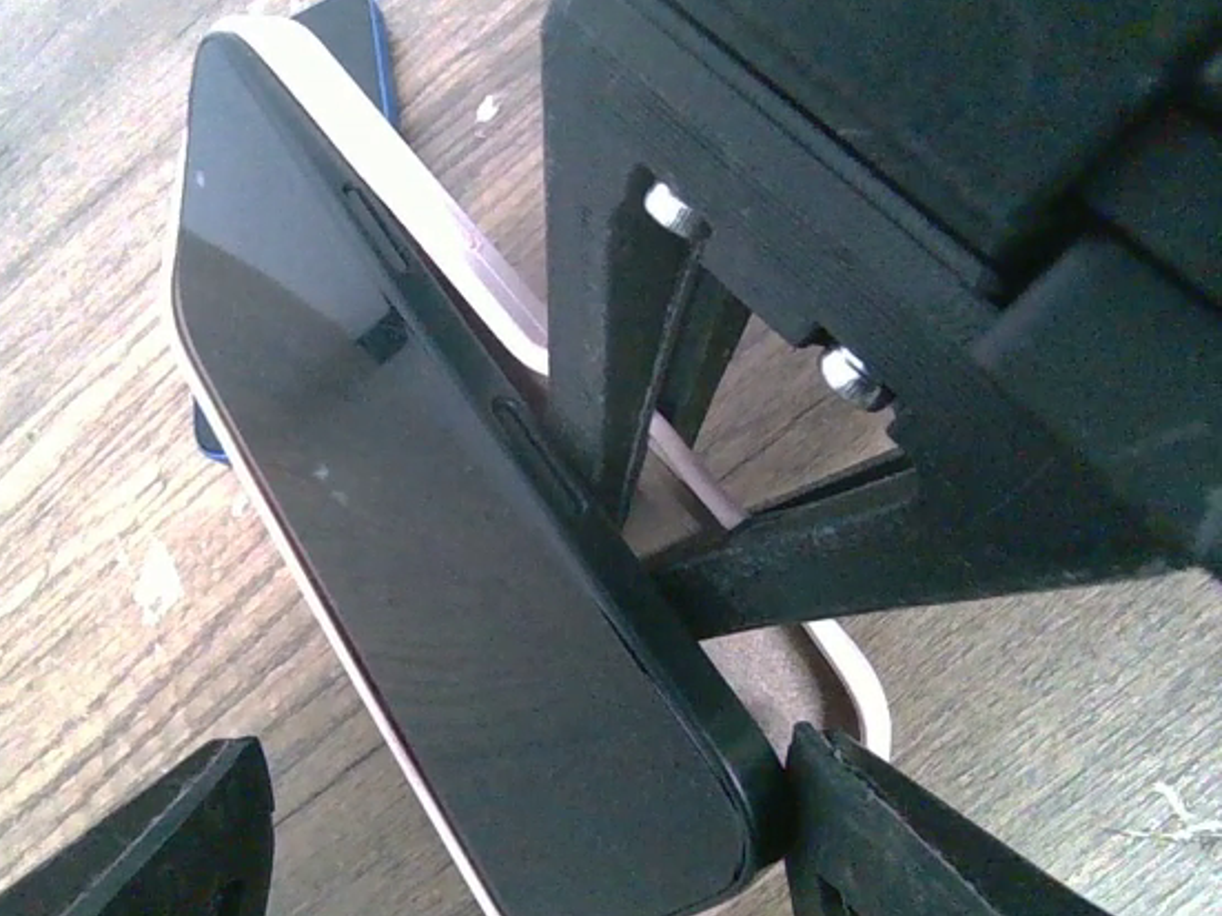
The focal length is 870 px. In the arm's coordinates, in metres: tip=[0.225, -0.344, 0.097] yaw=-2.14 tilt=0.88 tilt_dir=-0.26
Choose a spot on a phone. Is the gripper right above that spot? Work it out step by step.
Phone: pixel (444, 597)
Spot straight below the gripper: (566, 792)
Offset right in the picture: about -0.017 m
Offset up in the picture: about 0.026 m
Picture right, in the arm's axes = (cos(yaw), sin(yaw)) = (cos(-2.14), sin(-2.14)) = (-0.539, -0.842)
Picture up, in the arm's axes = (-sin(yaw), cos(yaw)) = (0.842, -0.539)
Move = offset right * picture right + offset up * picture up = -0.017 * (-0.539, -0.842) + 0.026 * (0.842, -0.539) = (0.031, 0.000) m
Target = tip + move = (0.225, -0.344) + (0.031, 0.000) = (0.256, -0.344) m
Distance to move = sqrt(0.031^2 + 0.000^2) = 0.031 m
Lined up (within 0.02 m)? 0.031 >= 0.02, so no
